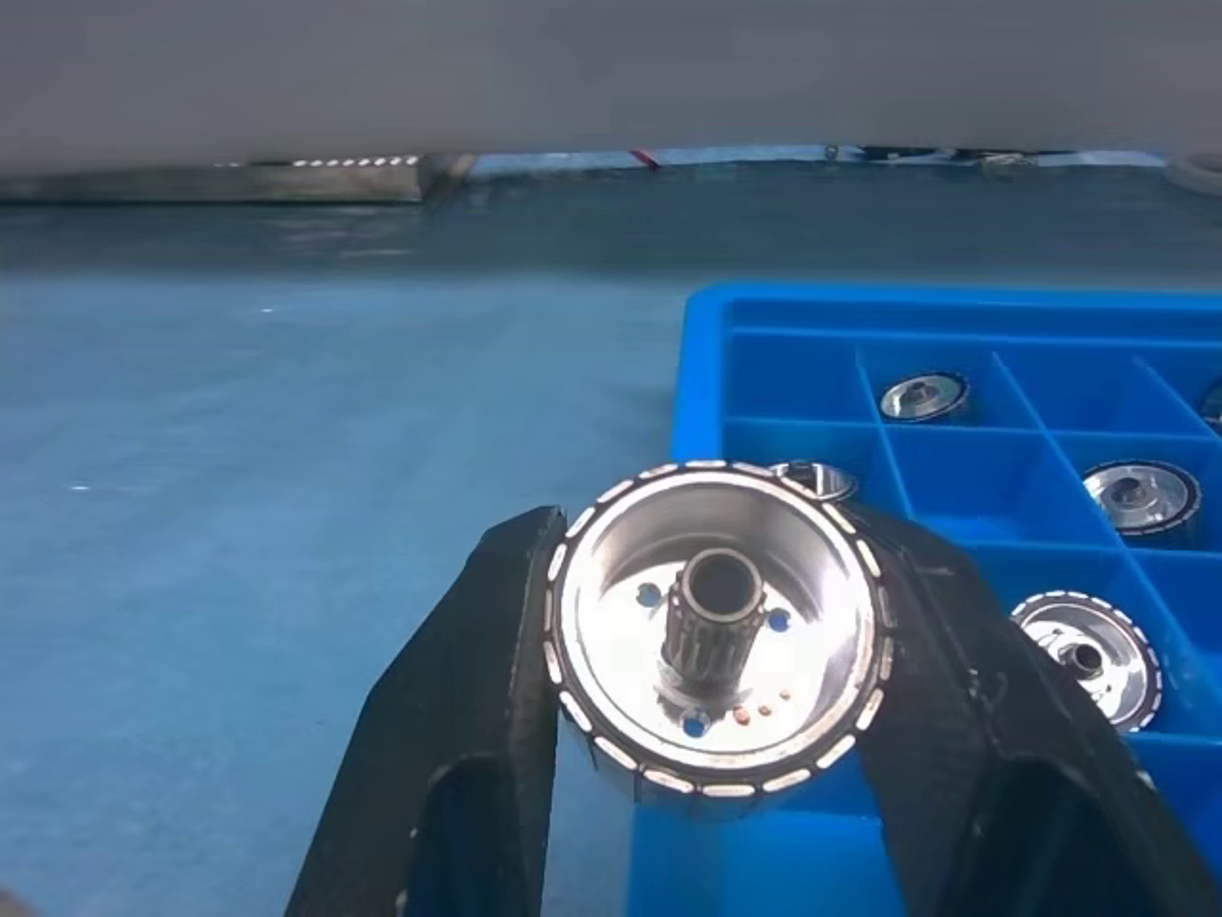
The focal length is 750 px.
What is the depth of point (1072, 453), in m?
0.23
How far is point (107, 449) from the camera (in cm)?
32.3
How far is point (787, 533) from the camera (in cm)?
9.0
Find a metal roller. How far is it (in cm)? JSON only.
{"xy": [715, 650], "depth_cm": 8.0}
